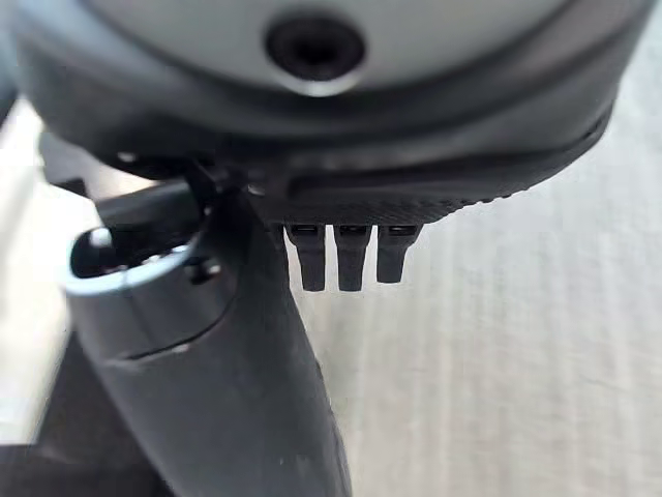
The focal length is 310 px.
Seen from the camera, the spot at pixel (130, 79) lies at a depth of 4.2 cm.
The range from the camera to the spot at pixel (553, 312) is 50.5 cm.
The camera sees the spot at pixel (468, 201) at a depth of 6.9 cm.
